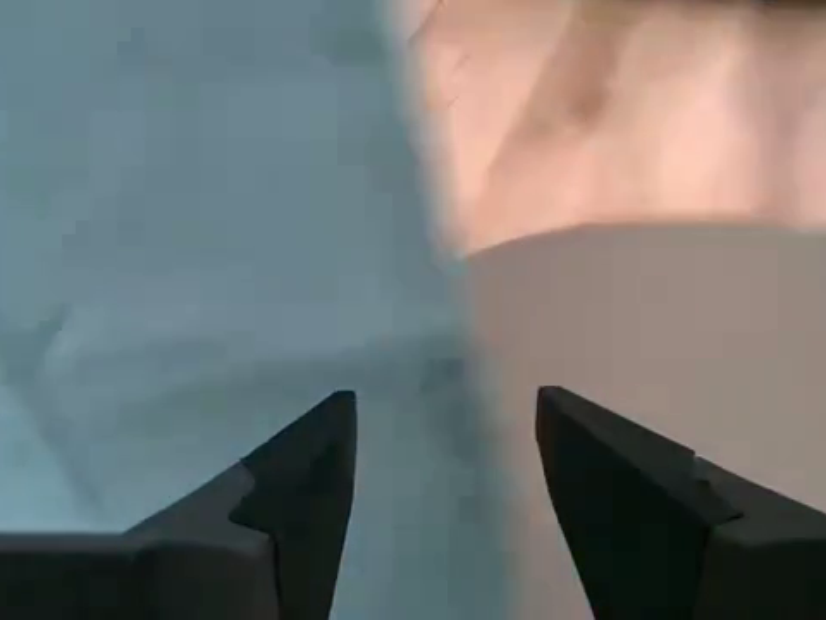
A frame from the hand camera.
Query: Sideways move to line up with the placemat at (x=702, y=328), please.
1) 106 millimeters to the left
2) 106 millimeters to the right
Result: 2
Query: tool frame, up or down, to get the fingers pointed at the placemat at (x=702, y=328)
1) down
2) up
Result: 1
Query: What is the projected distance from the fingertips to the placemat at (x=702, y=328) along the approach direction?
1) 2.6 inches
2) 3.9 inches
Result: 2
